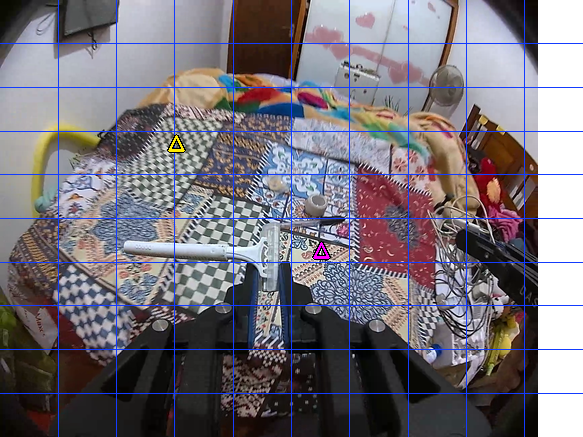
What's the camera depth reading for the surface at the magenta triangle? Roughly 0.32 m from the viewpoint.
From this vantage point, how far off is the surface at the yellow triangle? The camera is 0.44 m from the surface at the yellow triangle.
